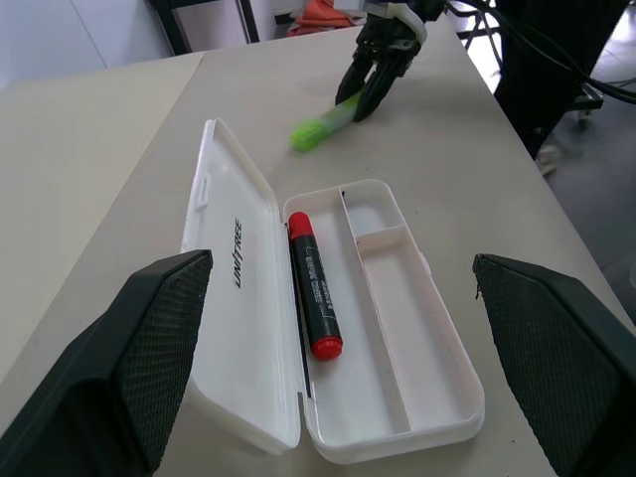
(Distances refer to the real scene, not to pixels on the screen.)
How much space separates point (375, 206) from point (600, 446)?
0.241 meters

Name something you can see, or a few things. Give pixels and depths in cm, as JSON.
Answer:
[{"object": "red marker", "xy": [315, 287], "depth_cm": 22.2}]

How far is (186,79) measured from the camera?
2.023 feet

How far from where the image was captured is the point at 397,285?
23.6 centimetres

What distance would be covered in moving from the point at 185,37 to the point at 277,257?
1.052 m

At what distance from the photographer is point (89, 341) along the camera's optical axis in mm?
60

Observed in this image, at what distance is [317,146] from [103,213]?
214mm

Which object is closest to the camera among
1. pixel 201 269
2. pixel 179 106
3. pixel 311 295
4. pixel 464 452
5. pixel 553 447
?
pixel 553 447

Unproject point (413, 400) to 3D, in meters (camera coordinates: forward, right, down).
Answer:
(0.185, 0.046, 0.075)

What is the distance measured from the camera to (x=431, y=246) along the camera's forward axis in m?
0.251

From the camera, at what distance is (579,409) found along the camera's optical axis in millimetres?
63

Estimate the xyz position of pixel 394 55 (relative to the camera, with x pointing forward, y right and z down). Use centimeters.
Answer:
(36.1, 7.1, -17.5)

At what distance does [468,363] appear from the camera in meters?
0.179

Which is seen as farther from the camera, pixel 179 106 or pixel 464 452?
pixel 179 106

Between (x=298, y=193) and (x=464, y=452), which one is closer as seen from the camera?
(x=464, y=452)

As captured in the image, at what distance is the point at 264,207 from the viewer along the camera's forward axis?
0.854ft

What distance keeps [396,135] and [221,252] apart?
0.825 feet

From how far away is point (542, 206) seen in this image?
26.3 cm
